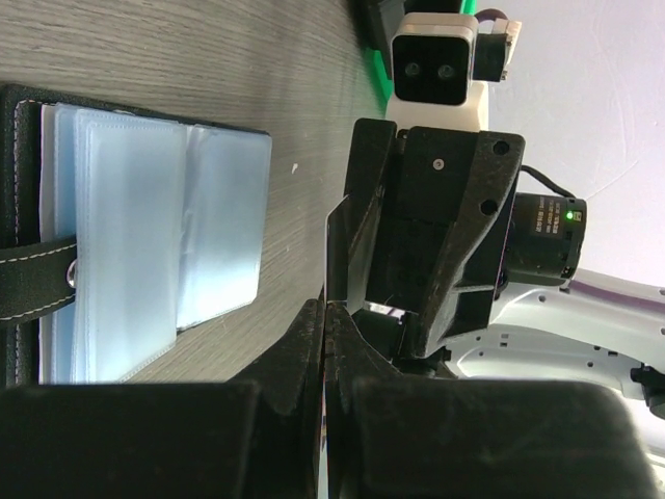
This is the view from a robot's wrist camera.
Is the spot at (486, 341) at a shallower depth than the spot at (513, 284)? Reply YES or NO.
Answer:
NO
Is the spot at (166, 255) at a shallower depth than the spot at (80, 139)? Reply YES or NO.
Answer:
NO
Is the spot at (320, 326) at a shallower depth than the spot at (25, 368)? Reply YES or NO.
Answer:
YES
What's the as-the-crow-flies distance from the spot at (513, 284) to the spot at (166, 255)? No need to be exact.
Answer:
0.28 meters
